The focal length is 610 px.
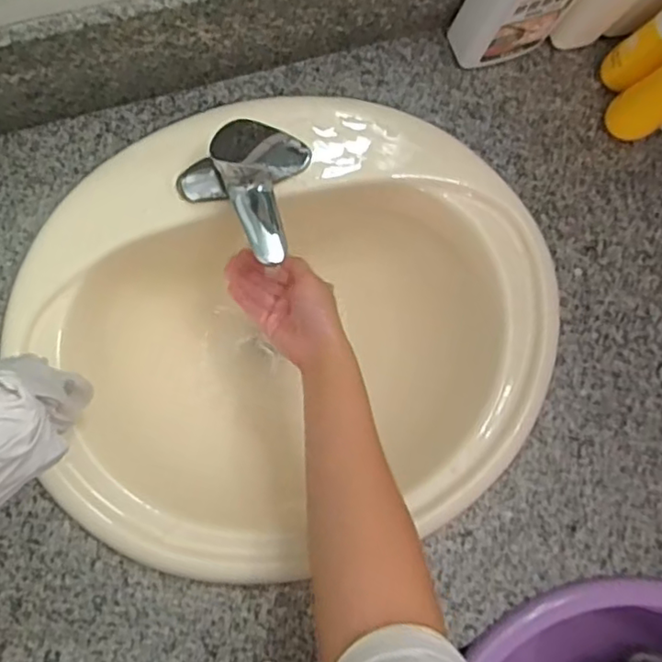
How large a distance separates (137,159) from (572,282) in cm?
46.2

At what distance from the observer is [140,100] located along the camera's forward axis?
23.52 inches

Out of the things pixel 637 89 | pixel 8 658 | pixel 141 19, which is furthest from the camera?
pixel 637 89

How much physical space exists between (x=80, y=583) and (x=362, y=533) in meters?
0.28

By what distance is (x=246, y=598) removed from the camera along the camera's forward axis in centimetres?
57.9

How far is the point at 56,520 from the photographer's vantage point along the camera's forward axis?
561 mm

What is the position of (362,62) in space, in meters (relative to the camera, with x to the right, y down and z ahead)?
(0.033, -0.293, 0.636)

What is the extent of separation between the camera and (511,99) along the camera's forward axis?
0.66m

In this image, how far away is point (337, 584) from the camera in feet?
1.45

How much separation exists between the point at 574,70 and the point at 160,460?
0.63 meters

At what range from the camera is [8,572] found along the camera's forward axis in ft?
1.82

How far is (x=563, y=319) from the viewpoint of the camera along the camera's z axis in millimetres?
642

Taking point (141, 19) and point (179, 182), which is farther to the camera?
point (179, 182)

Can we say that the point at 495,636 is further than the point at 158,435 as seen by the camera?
No

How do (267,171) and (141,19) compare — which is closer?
(141,19)

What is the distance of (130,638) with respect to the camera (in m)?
0.56

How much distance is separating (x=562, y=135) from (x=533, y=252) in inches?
5.60

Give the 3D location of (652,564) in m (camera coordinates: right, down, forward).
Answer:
(0.292, 0.210, 0.630)

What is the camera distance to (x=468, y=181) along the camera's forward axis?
2.066 feet

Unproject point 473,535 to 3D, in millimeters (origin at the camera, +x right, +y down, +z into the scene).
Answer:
(128, 186, 611)

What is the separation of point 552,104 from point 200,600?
61.3 cm

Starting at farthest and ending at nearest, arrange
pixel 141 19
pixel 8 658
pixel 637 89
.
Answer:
1. pixel 637 89
2. pixel 8 658
3. pixel 141 19

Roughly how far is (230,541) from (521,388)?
0.31 metres
